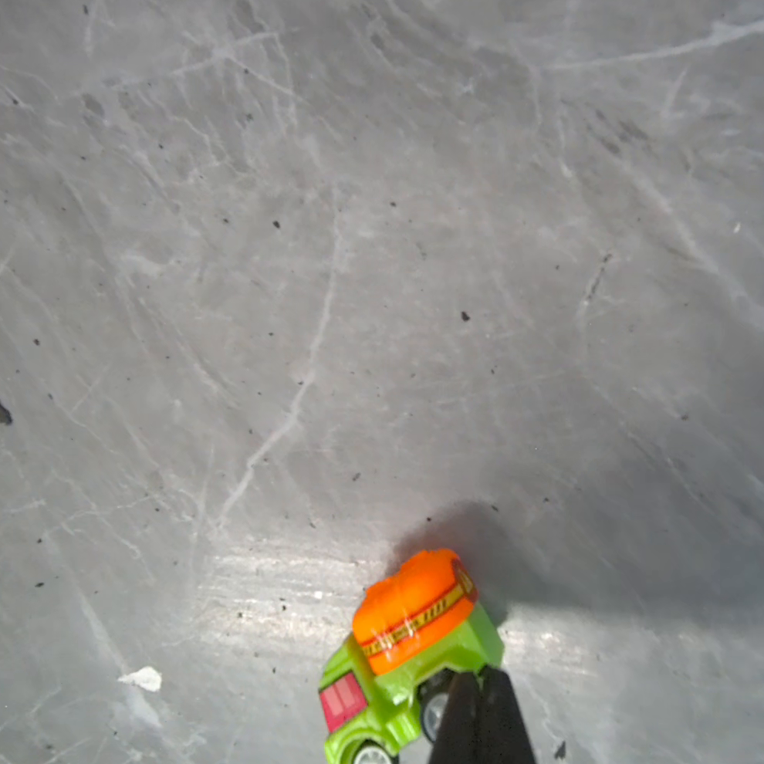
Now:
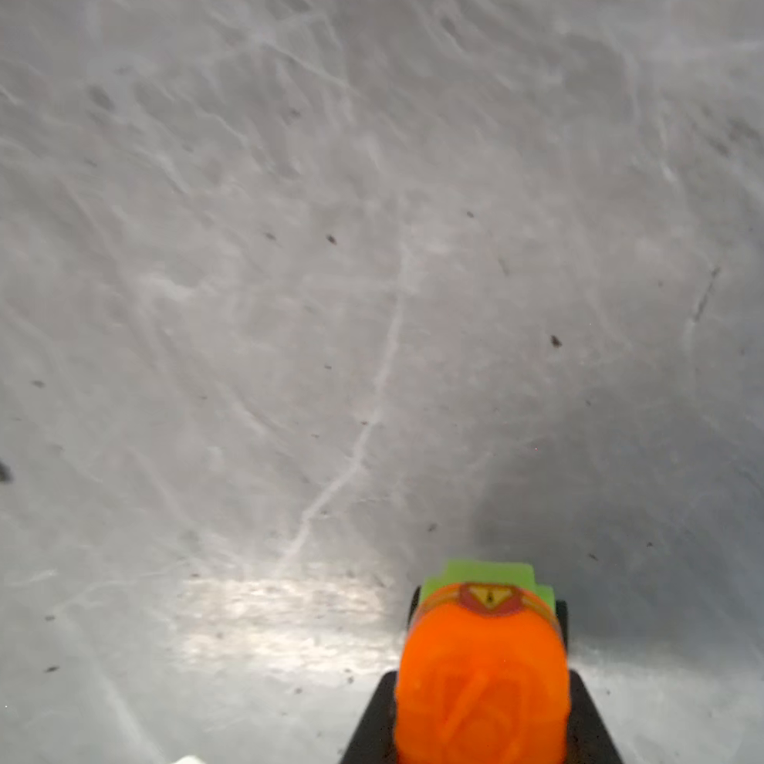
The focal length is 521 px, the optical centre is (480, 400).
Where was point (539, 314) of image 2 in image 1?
[450, 292]
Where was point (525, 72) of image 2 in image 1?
[443, 81]
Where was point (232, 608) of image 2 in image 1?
[187, 539]
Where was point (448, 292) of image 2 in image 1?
[373, 271]
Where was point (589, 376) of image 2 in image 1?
[493, 348]
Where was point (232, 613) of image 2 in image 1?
[187, 543]
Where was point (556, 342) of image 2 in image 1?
[465, 317]
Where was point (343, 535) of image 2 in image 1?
[281, 481]
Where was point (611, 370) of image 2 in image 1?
[513, 342]
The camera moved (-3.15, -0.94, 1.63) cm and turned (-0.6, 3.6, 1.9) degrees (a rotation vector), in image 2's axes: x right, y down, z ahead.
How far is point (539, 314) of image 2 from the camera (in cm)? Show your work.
Match in image 1: (450, 292)
Lens distortion: small
With the camera's turn undone = (450, 292) rotated by (0.6, -3.6, -1.9) degrees = (413, 287)
Shift in x = 413 - 539 = -126 px
Pixels from centre = 413 - 480 = -67 px
Depth = (focal length * move right - pixels from centre * move ahead) / shift = (521 * (-3.15) - (-67) * 1.63) / (-126) = (-1641.15 - (-109.21)) / (-126) = -1531.94 / (-126) = 12.2 cm
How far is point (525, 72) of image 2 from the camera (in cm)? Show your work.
Match in image 1: (443, 81)
Lens distortion: small, but non-square pixels can throw off triangulation
Depth ~ 12.0 cm
